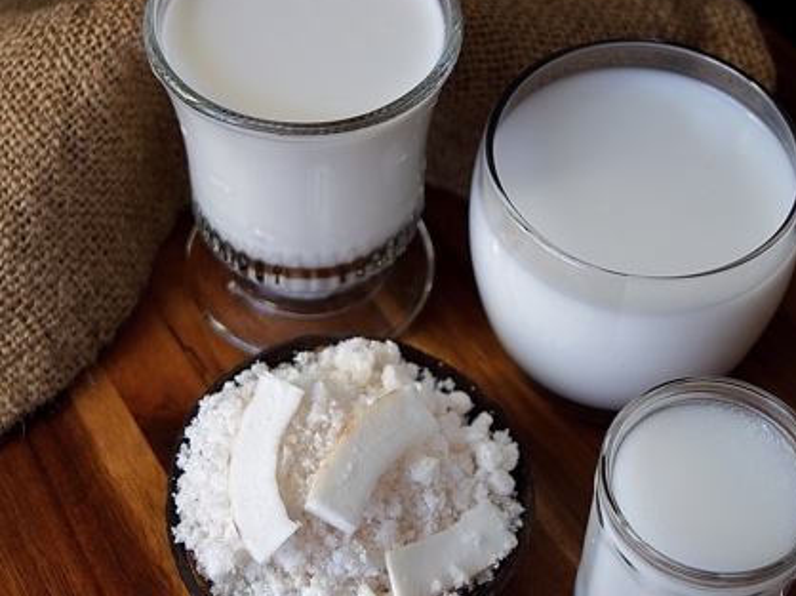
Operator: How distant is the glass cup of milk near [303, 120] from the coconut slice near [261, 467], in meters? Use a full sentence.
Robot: The straight-line distance between the coconut slice near [261, 467] and the glass cup of milk near [303, 120] is 0.09 meters.
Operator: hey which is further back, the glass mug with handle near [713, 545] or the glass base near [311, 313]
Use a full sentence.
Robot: Of the glass mug with handle near [713, 545] and the glass base near [311, 313], the more remote from the camera is the glass base.
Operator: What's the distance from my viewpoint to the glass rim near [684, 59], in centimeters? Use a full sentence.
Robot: Looking through the camera, the glass rim near [684, 59] is about 68 centimeters away.
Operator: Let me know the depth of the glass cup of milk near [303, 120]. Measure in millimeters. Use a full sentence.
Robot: The glass cup of milk near [303, 120] is at a depth of 641 millimeters.
